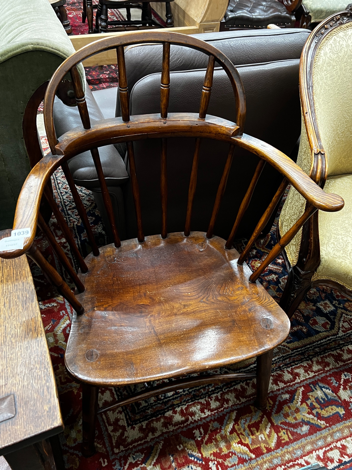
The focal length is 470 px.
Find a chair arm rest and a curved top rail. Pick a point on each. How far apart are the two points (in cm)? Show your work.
Chair arm rest: at (292, 173), depth ≈ 114.0 cm
Curved top rail: at (135, 41), depth ≈ 112.5 cm
Offset in the image plane ≈ 49.2 cm
Depth offset = 114.0 − 112.5 = 1.5 cm
Total distance = √(offset in the image plane² + depth offset²) = √(49.2² + 1.5²) = 49.2 cm
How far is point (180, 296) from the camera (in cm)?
128.7
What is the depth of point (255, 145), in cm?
120.9
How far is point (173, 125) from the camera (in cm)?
124.0
